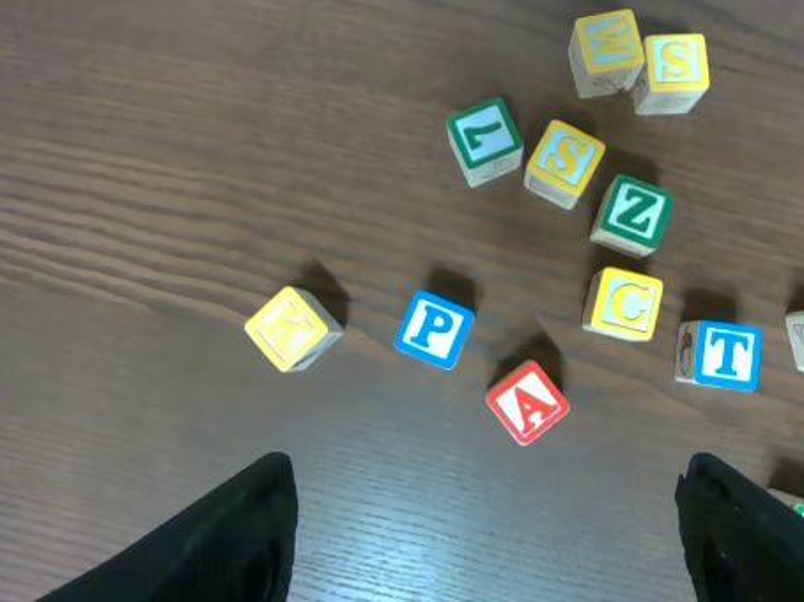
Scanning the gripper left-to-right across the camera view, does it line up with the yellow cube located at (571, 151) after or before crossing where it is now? after
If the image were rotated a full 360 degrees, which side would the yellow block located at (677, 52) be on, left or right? right
